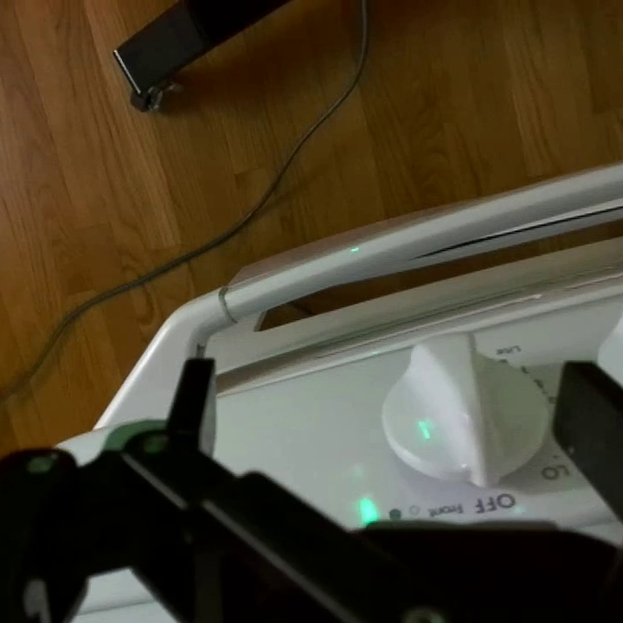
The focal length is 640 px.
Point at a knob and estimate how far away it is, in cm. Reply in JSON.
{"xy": [464, 407], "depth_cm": 18.6}
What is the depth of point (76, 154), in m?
1.089
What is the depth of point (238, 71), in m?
1.033
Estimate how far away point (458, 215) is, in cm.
28.9
